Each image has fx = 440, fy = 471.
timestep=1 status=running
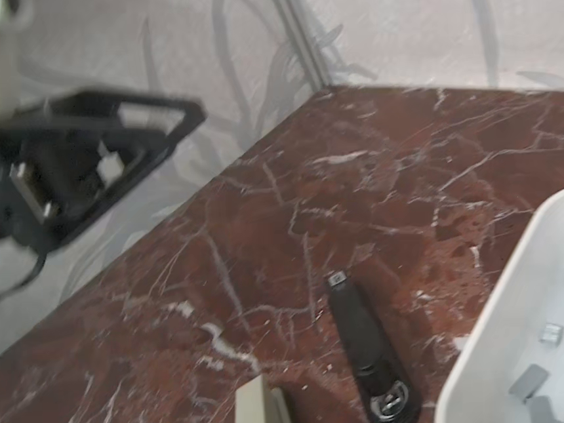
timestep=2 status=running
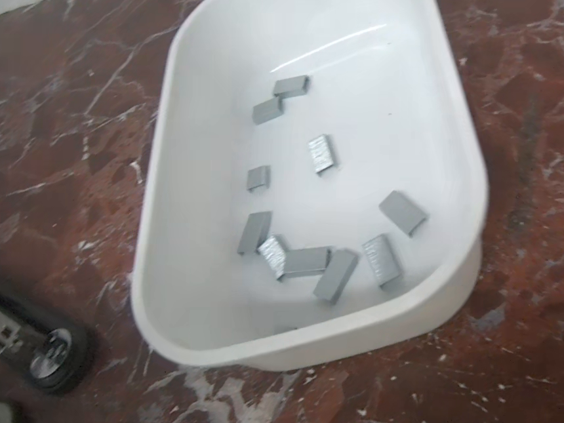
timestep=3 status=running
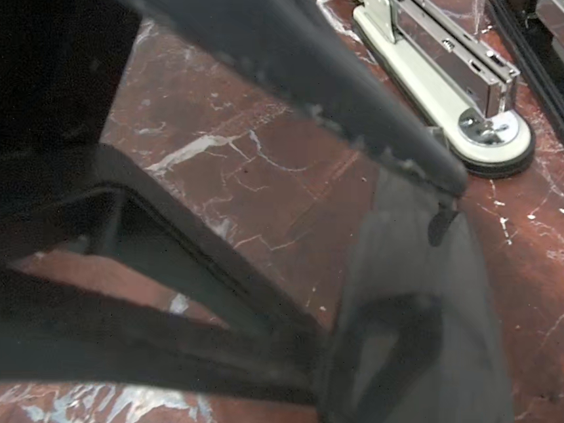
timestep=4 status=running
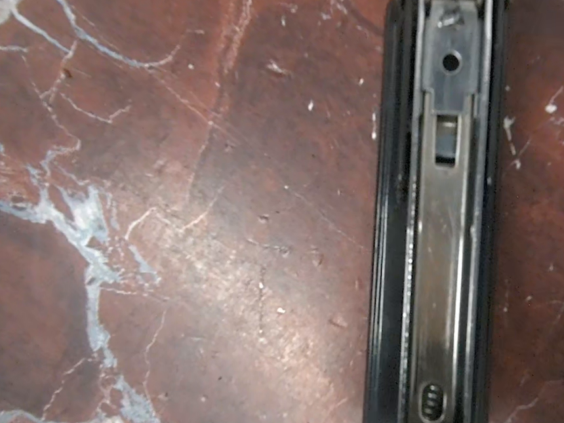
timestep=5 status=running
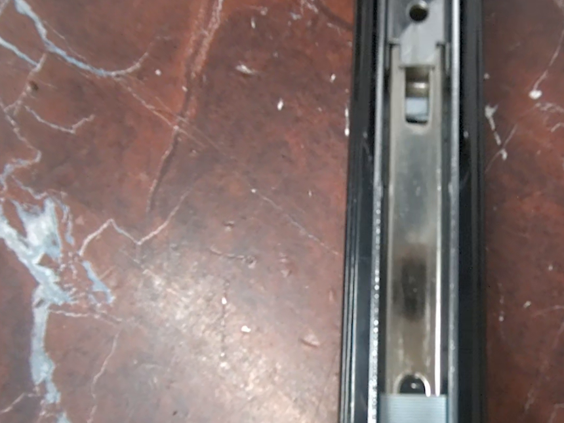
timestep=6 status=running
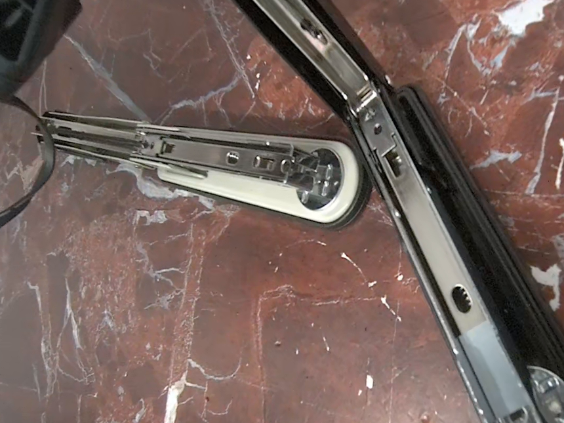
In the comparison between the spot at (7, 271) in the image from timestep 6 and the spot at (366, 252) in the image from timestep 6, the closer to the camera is the spot at (366, 252) in the image from timestep 6.
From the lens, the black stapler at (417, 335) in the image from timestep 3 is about 6.3 centimetres away.
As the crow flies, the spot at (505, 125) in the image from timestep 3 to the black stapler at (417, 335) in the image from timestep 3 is 16.3 centimetres.
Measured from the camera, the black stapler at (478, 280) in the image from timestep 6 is 13.6 centimetres away.
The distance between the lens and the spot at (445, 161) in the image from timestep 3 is 6.2 centimetres.
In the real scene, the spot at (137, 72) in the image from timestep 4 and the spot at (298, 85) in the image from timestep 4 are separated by 4.6 centimetres, point to point.
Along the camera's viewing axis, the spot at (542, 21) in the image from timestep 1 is 52.5 centimetres out.
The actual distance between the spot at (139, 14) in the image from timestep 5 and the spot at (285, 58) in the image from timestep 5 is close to 4.3 centimetres.
